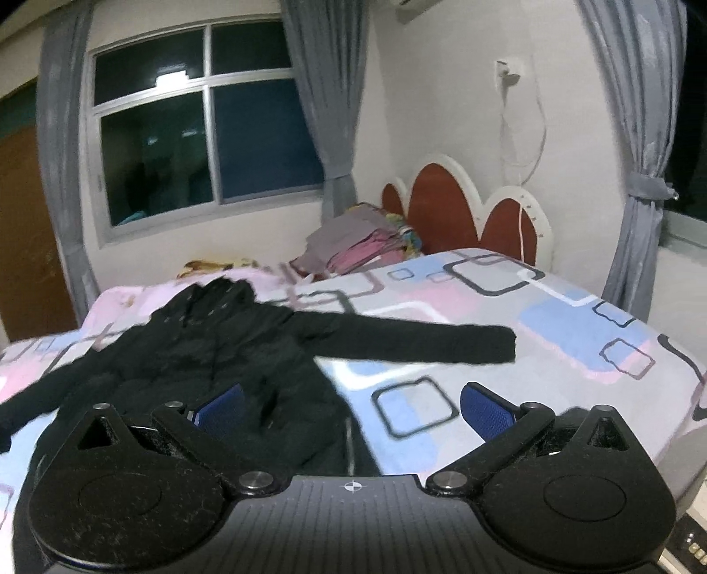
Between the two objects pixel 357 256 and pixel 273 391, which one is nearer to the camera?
pixel 273 391

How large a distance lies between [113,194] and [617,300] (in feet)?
8.584

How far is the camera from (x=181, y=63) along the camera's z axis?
149.7 centimetres

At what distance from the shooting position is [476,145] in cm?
135.0

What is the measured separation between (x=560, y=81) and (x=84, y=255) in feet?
8.702

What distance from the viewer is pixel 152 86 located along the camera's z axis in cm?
147.9

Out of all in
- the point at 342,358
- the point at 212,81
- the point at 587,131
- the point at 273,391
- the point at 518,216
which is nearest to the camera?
the point at 273,391

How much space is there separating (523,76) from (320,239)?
142.5 cm

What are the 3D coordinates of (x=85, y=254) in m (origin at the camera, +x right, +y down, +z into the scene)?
(-1.762, -0.312, 1.584)

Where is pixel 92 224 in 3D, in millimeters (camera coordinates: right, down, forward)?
(-1732, -516, 1602)

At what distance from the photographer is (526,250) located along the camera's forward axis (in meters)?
1.136

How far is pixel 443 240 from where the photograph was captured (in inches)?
65.16

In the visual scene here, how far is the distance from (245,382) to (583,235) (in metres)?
1.143

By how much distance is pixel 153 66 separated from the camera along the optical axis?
4.679ft

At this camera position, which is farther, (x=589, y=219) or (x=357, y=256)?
(x=357, y=256)

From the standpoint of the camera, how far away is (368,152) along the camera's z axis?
211.4 cm

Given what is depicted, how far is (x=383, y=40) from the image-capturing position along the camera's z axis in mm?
1742

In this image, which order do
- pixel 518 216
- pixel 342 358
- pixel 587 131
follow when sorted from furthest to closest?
pixel 518 216, pixel 587 131, pixel 342 358

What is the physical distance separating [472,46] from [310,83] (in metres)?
1.070

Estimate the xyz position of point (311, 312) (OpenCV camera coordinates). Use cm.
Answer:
(-9.5, 2.3, 70.9)

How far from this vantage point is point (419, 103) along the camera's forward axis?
1.655m

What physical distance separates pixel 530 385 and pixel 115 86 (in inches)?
101.74

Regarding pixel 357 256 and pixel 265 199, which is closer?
pixel 357 256
